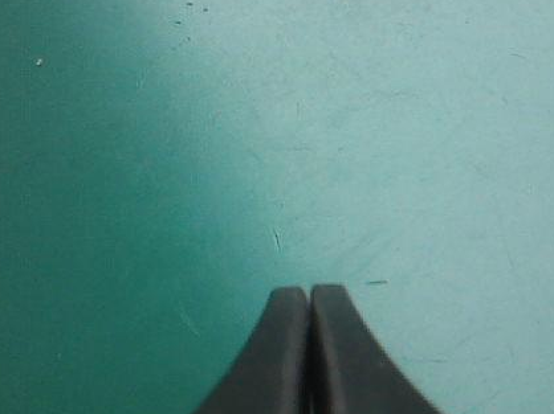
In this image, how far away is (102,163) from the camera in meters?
0.341

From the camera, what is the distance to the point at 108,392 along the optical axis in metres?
0.301

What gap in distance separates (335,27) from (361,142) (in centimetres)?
7.0

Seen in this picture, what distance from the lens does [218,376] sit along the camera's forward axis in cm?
29.6

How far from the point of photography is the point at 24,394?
30.7 centimetres

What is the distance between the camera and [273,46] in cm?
34.9

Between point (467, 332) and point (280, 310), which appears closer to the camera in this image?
point (280, 310)

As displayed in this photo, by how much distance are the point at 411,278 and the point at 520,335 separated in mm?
51

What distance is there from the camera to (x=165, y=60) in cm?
35.7

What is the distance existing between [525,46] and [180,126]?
0.594 feet

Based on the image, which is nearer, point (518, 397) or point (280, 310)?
point (280, 310)

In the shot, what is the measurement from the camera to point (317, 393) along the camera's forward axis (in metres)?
0.101

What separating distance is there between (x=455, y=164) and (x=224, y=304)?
127 mm

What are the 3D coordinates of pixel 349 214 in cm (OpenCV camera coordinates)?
(3.4, 0.4, 31.1)

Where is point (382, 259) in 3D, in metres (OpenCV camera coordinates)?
(0.048, 0.024, 0.301)

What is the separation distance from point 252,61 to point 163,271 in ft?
0.396

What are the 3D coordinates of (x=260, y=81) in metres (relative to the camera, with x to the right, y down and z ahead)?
(-0.009, -0.067, 0.343)

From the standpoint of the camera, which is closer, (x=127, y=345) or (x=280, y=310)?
(x=280, y=310)

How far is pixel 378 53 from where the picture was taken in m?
0.337

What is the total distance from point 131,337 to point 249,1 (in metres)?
0.190

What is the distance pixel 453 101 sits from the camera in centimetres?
32.2
